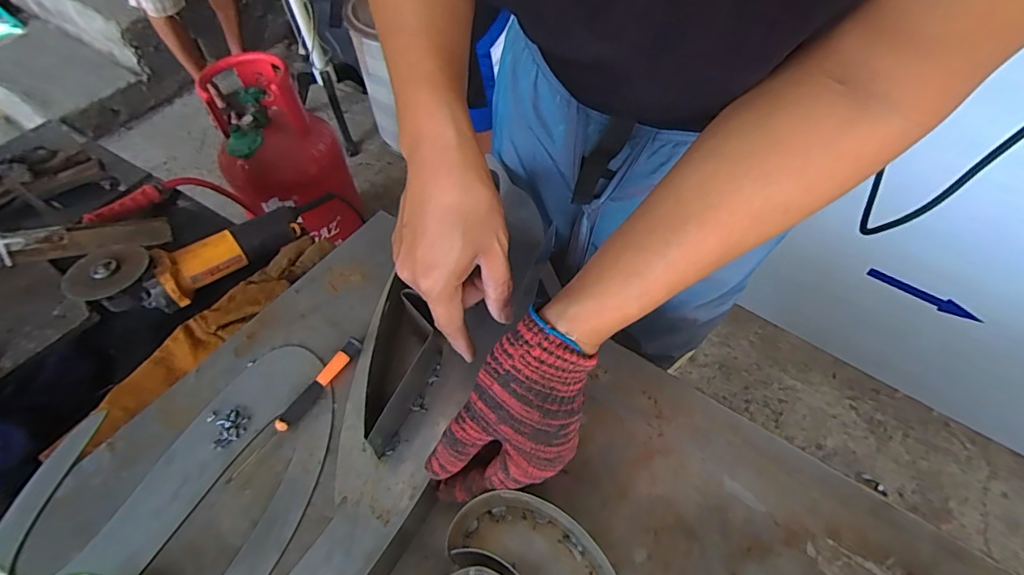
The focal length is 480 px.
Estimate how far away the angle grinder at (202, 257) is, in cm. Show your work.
Edges: (62, 291), (306, 230)
Real size ≈ 36.0 cm
Apparent size = √((306 − 62)² + (291 − 230)²) = 252 px
Distance from the camera = focal length × real size / apparent size = 480 × 36.0 / 252 = 68.6 cm
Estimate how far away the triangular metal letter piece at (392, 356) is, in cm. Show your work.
Edges: (413, 290), (378, 458)
Real size ≈ 14.8 cm
Apparent size = √((413 − 378)² + (458 − 290)²) = 172 px
Distance from the camera = focal length × real size / apparent size = 480 × 14.8 / 172 = 41.3 cm
